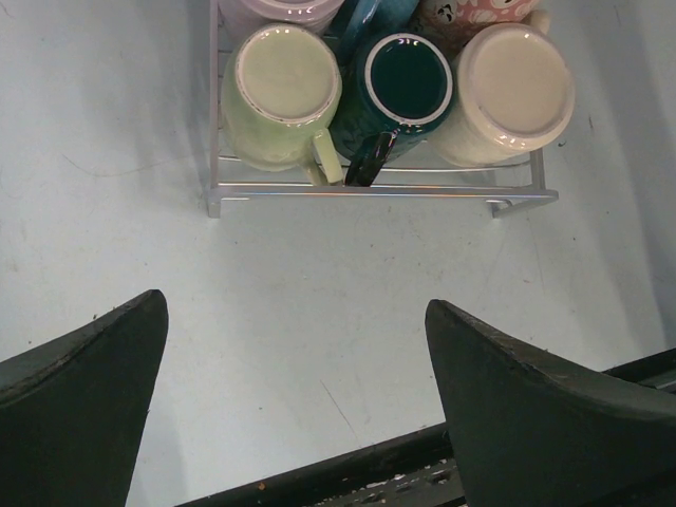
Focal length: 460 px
Estimate the straight-line distance from the gripper tips to the pale green cup near (281,87). 8.2 inches
Looking at the gripper, is the dark teal mug near (399,83) off to its left or its right? right
What advance is still needed to bring the fingertips level with the dark teal mug near (399,83)? 8.9 inches
